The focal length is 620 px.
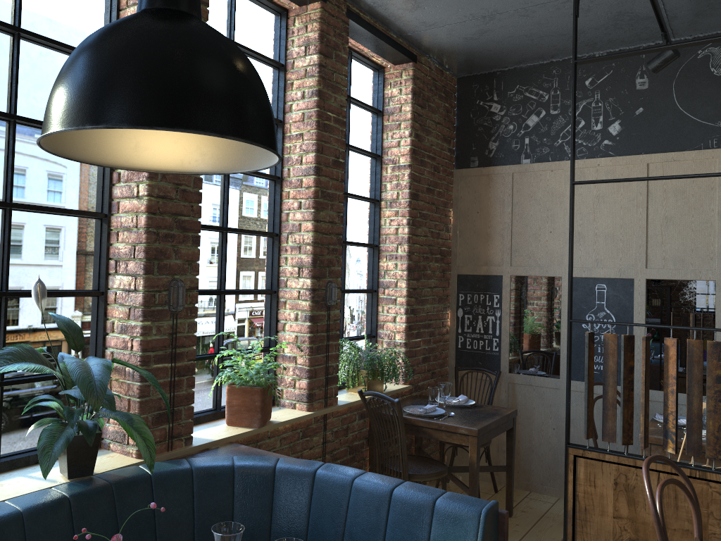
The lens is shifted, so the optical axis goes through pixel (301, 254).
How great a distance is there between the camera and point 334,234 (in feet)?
12.3

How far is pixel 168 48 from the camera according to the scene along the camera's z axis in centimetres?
119

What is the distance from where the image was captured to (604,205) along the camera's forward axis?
14.9 ft

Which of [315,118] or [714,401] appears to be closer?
[714,401]

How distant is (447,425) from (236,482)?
1702 millimetres

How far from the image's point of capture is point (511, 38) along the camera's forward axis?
14.5 feet

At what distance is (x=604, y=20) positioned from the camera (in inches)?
159

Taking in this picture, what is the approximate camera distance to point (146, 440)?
7.41ft

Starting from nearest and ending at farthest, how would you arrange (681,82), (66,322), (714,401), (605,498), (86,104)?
1. (86,104)
2. (66,322)
3. (714,401)
4. (605,498)
5. (681,82)

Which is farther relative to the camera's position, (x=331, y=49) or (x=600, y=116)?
(x=600, y=116)

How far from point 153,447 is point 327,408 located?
157 centimetres

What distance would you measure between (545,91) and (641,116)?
0.73 metres

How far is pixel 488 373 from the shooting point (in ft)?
16.3

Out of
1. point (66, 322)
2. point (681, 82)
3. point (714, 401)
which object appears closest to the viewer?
point (66, 322)

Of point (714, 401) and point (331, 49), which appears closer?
point (714, 401)

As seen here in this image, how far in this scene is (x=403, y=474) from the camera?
366 centimetres

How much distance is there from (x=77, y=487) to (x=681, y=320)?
395cm

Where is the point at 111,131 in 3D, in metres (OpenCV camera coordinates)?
(-0.48, -0.31, 1.57)

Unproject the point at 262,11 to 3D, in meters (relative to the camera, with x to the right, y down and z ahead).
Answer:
(-0.23, -1.43, 3.65)

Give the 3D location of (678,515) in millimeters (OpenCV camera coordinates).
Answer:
(1634, 1128, 2686)

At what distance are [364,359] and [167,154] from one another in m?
2.71

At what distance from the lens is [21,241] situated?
2459mm

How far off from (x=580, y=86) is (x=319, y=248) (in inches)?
101
